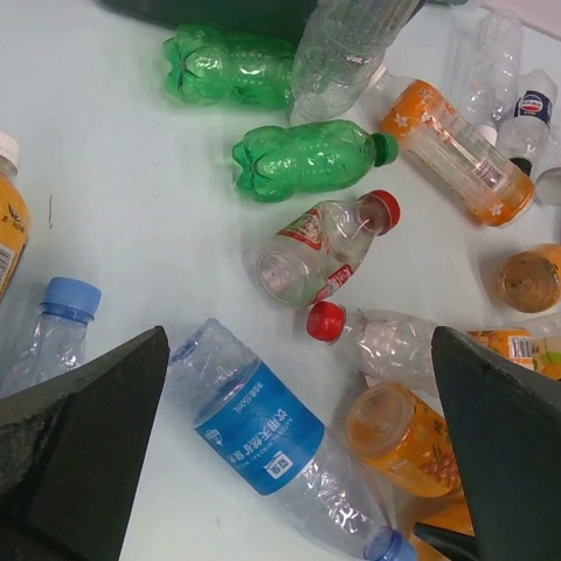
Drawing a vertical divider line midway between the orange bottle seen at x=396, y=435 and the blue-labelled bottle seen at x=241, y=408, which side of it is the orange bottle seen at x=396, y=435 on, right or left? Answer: right
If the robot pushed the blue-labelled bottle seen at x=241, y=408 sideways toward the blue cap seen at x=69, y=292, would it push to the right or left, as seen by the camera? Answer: left
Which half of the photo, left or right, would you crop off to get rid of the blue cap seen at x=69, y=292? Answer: left
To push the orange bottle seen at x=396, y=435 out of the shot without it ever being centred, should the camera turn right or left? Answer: left
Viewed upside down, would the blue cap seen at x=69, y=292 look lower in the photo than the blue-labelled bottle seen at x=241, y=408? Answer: yes
